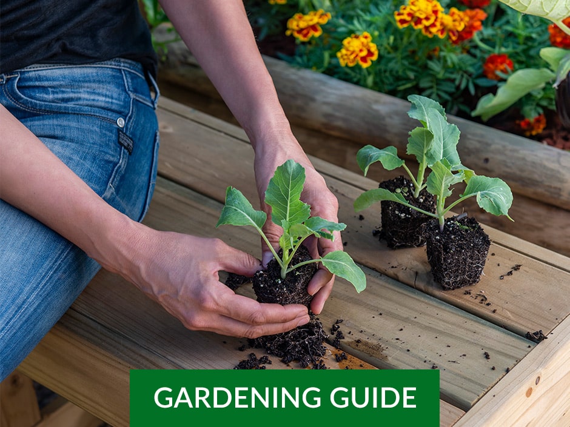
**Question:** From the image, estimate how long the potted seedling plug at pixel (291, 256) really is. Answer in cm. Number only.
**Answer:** 19.4

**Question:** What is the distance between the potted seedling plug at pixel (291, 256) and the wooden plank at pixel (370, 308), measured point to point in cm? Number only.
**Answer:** 14.3

